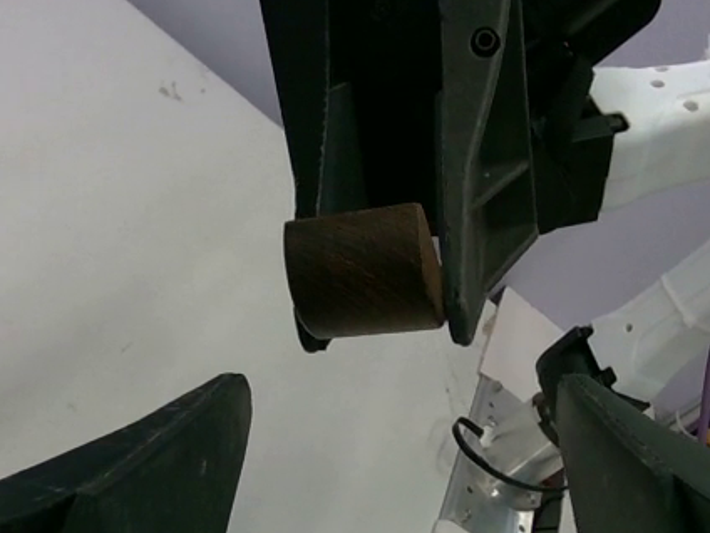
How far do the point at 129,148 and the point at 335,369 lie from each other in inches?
11.10

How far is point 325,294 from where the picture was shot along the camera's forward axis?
152mm

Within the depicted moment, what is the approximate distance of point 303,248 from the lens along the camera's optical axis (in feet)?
0.51

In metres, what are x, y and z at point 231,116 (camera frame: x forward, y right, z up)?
(0.774, -0.137, 0.169)

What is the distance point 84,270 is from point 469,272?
0.41 metres

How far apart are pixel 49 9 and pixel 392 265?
2.292 ft

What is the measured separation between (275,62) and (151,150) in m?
0.47

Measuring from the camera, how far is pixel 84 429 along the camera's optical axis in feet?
1.41

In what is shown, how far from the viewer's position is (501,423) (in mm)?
593

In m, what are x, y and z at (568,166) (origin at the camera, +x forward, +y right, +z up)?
(0.328, 0.109, 0.051)

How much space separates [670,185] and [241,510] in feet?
1.13

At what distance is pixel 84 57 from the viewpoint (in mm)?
694

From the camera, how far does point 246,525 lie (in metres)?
0.44

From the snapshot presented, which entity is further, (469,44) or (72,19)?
(72,19)

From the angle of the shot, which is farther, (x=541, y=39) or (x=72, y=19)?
(x=72, y=19)

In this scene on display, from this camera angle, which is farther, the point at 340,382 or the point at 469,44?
the point at 340,382

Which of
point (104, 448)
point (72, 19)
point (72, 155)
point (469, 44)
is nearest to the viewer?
point (104, 448)

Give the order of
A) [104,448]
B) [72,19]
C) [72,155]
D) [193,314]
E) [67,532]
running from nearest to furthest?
[67,532] < [104,448] < [193,314] < [72,155] < [72,19]

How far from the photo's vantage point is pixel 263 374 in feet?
1.77

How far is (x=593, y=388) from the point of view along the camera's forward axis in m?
0.12

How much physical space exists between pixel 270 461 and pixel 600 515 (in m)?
0.41

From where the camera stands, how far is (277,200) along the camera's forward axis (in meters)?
0.71

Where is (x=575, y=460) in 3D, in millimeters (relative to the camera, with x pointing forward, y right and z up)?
(126, 45, -39)
